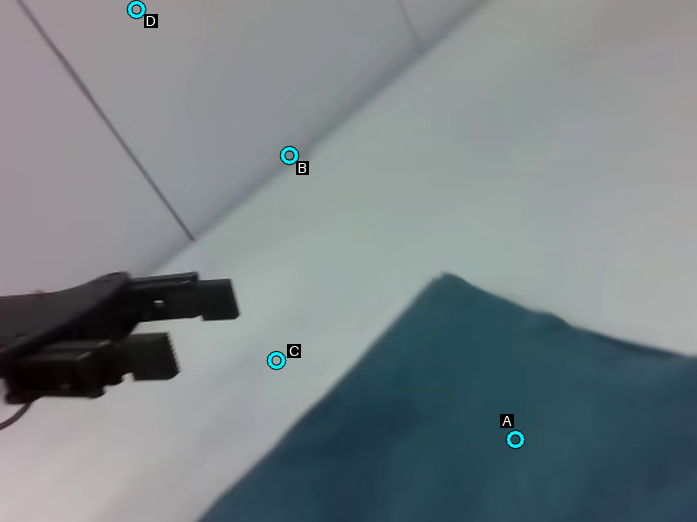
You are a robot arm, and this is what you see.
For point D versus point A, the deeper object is point D.
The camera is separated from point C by 54.7 cm.
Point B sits 91.2 cm from the camera.
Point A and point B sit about 60.2 cm from each other.
